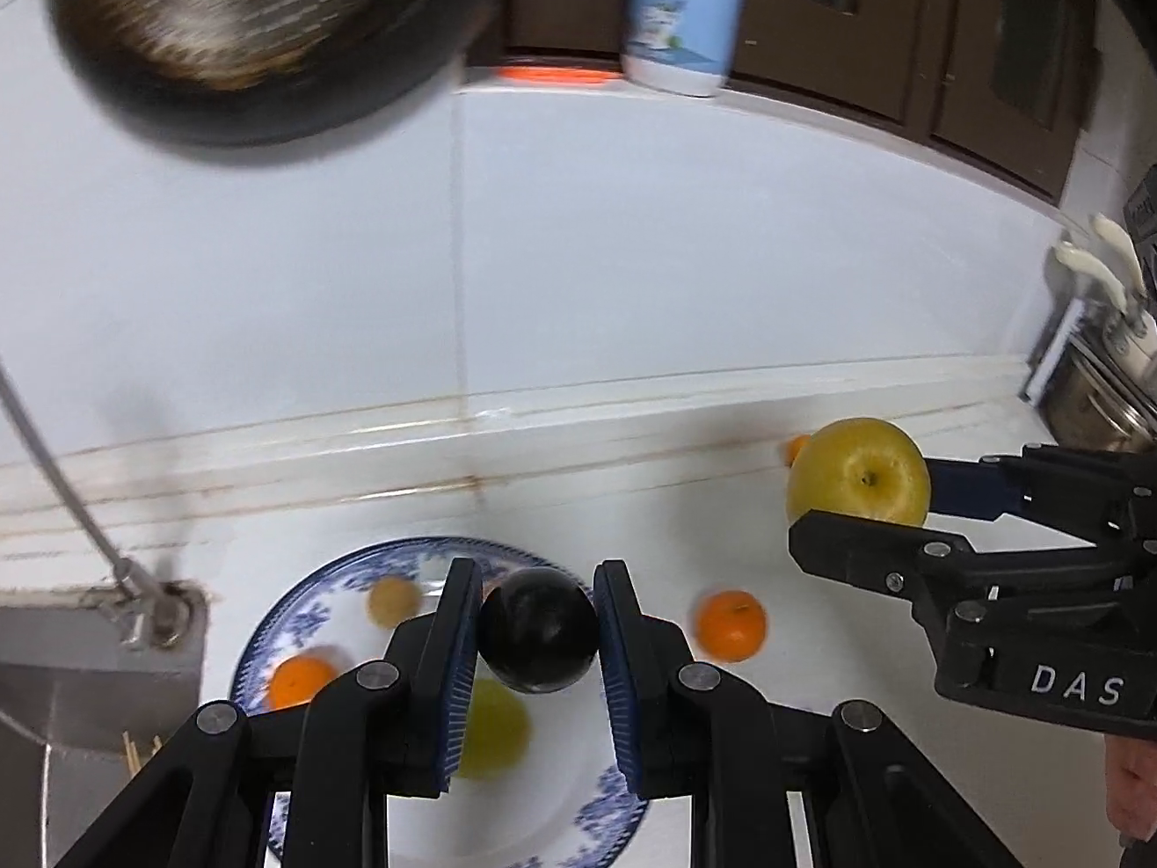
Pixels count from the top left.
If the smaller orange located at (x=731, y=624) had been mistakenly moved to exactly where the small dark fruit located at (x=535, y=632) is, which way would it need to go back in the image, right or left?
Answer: Right
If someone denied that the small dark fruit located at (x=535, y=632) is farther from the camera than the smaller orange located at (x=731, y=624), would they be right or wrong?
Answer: Right
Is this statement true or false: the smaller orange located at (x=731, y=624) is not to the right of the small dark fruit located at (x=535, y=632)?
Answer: False
